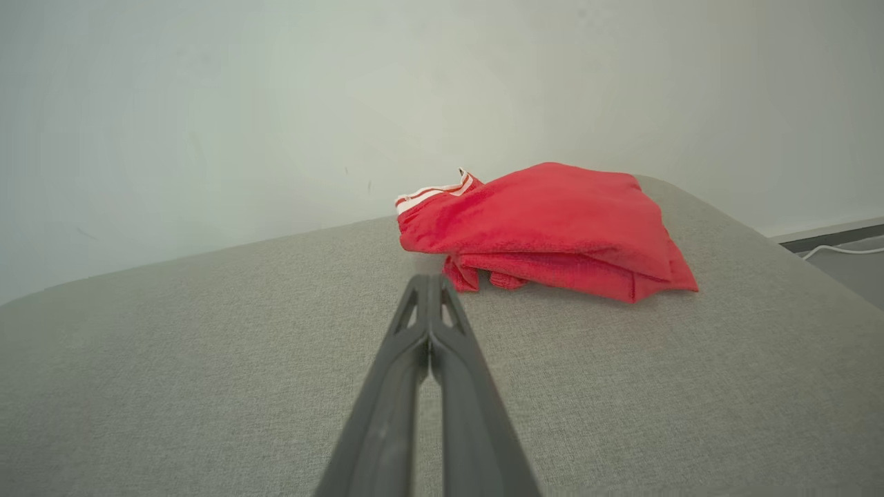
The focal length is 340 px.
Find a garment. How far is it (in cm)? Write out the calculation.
Location: (552, 228)
Edges: (397, 220), (670, 237)
Apparent span = √((670 − 397)² + (237 − 220)²) = 274 px
Actual span ≈ 20.8 cm
Distance from the camera = focal length × actual span / apparent span = 340 × 20.8 / 274 = 25.8 cm
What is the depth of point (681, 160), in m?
0.600
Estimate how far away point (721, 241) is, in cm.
31.1
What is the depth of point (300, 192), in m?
0.592
